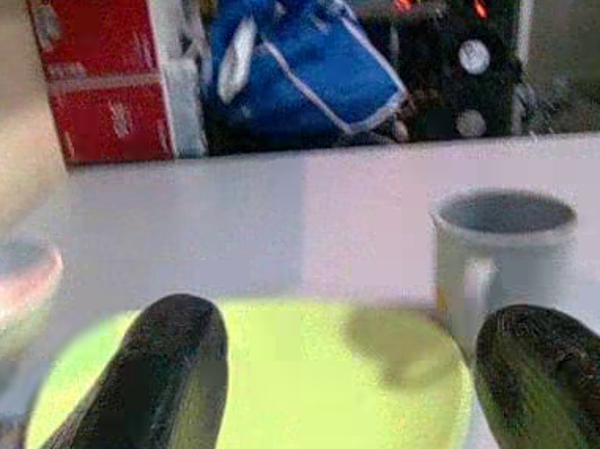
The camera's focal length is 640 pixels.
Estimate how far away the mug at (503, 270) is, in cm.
32.7
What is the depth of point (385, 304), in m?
0.42
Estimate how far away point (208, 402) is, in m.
0.09
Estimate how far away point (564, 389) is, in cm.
7.5
